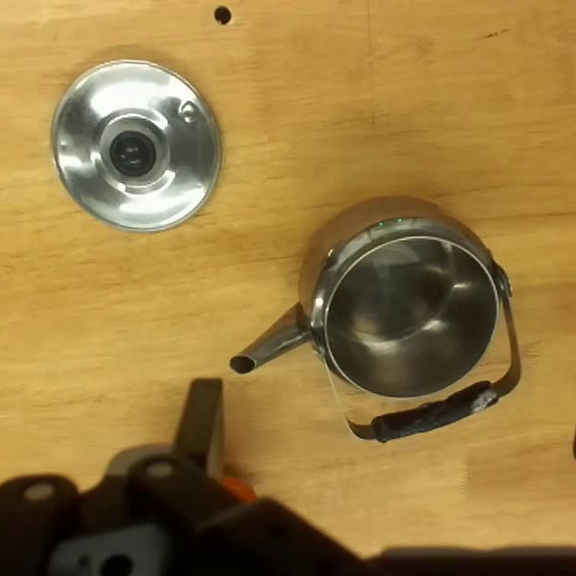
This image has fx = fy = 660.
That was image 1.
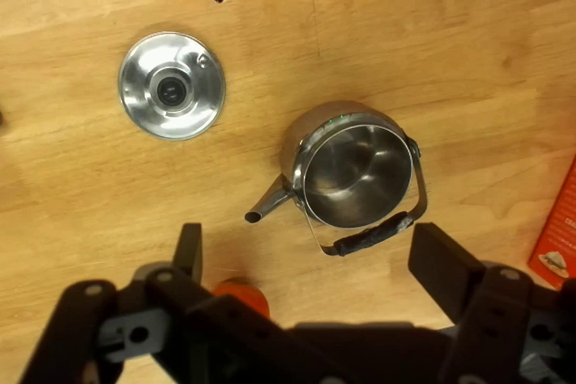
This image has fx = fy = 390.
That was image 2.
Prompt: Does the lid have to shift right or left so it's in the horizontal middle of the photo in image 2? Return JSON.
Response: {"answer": "right"}

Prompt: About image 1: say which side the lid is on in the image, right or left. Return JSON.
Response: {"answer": "left"}

